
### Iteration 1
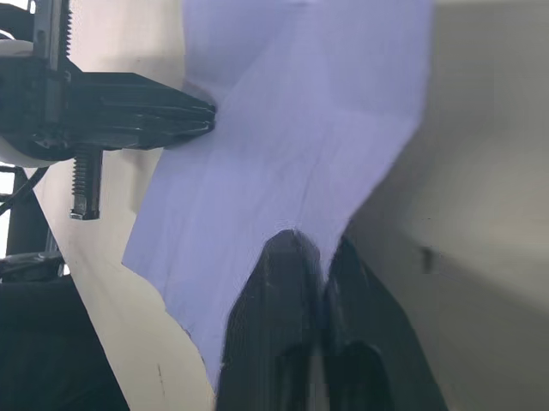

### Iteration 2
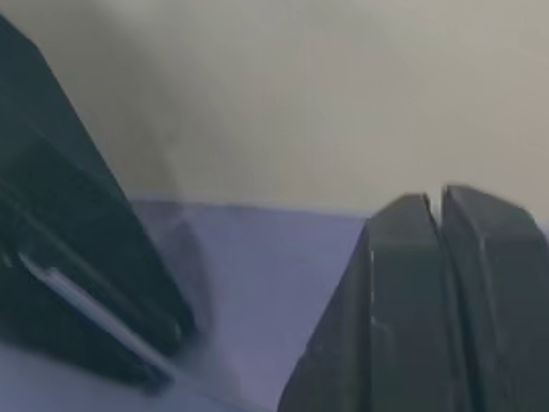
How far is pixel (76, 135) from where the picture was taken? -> About 10.4 cm.
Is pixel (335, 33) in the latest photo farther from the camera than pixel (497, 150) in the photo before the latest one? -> Yes.
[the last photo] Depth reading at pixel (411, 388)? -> About 6.3 cm.
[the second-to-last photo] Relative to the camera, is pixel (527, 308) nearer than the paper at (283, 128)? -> Yes.
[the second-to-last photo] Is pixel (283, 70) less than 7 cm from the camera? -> No.
